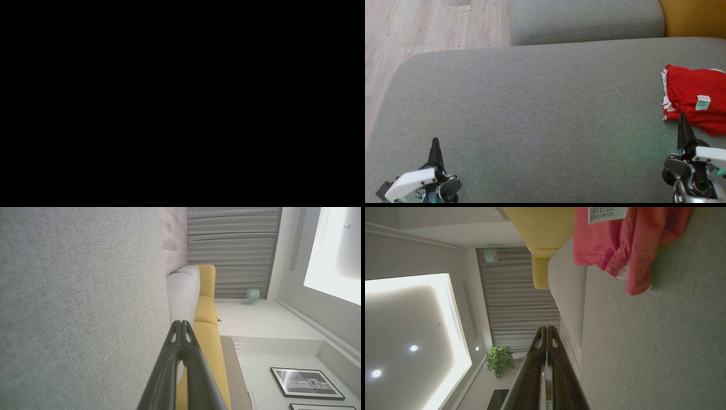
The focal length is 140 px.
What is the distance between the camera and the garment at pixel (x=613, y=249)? around 5.9 inches
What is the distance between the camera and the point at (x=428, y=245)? around 88.6 inches
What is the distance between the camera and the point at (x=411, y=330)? around 80.8 inches
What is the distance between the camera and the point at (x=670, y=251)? around 4.7 inches
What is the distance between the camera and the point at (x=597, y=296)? around 11.0 inches
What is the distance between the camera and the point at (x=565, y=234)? around 32.1 inches
